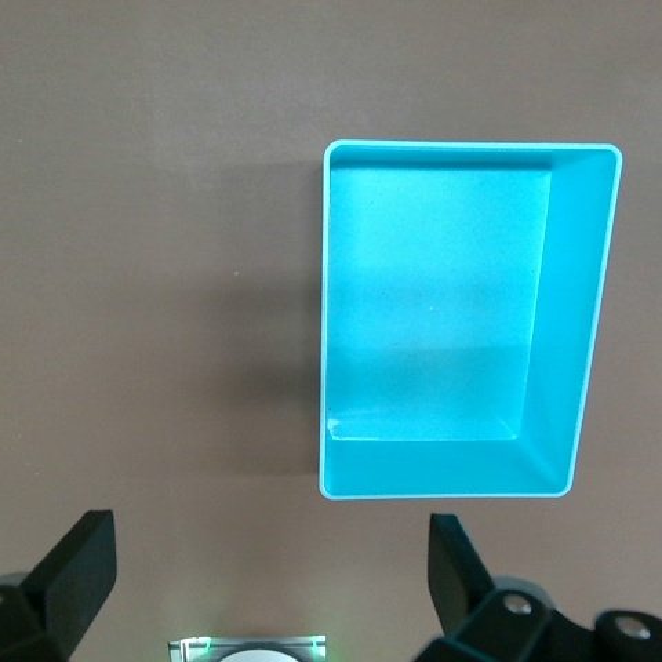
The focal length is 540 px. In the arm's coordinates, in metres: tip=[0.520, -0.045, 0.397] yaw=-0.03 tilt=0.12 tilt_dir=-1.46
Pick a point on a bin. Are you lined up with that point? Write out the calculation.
Bin: at (574, 311)
Spot straight below the gripper: (291, 301)
Offset right in the picture ~ 0.261 m
Offset up in the picture ~ 0.000 m
Picture right, in the arm's axes = (cos(yaw), sin(yaw)) = (cos(-0.03), sin(-0.03)) = (1.000, -0.030)
Picture up, in the arm's axes = (-sin(yaw), cos(yaw)) = (0.030, 1.000)
Move = offset right * picture right + offset up * picture up = 0.261 * (1.000, -0.030) + 0.000 * (0.030, 1.000) = (0.261, -0.008) m
Target = tip + move = (0.520, -0.045) + (0.261, -0.008) = (0.781, -0.053) m
Distance to move = sqrt(0.261**2 + (-0.008)**2) = 0.261 m
Lined up (within 0.02 m)? 0.261 >= 0.02, so no
